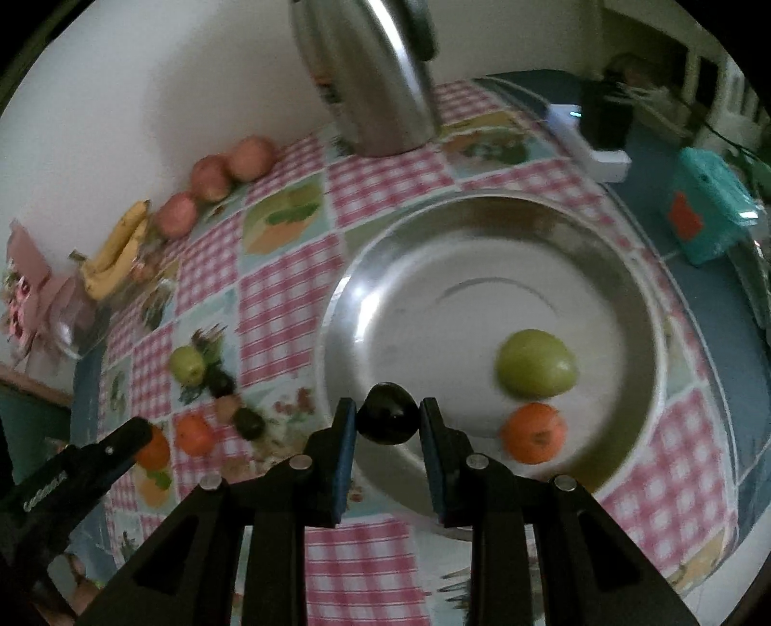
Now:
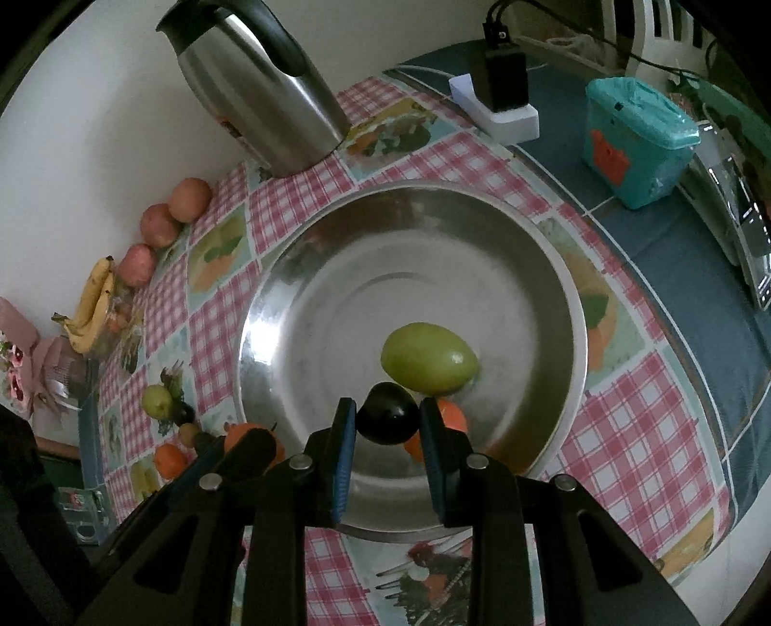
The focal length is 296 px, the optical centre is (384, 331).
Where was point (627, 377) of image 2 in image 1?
[678, 405]
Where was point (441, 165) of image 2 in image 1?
[541, 185]
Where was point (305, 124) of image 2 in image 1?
[408, 109]
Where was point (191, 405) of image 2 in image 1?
[232, 376]
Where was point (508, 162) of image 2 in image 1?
[600, 198]
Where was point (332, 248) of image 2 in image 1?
[433, 240]
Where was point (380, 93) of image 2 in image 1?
[473, 99]
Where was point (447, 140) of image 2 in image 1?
[545, 163]
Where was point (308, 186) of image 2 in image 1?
[401, 172]
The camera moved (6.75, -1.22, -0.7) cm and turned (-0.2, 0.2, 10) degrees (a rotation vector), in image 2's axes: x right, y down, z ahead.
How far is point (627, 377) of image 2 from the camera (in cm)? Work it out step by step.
Match in image 1: (678, 405)
Lens distortion: too large to triangulate
Estimated depth ≈ 13.3 cm
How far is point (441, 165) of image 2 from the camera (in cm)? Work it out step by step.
Match in image 1: (541, 185)
Lens distortion: too large to triangulate
Estimated depth ≈ 22.6 cm
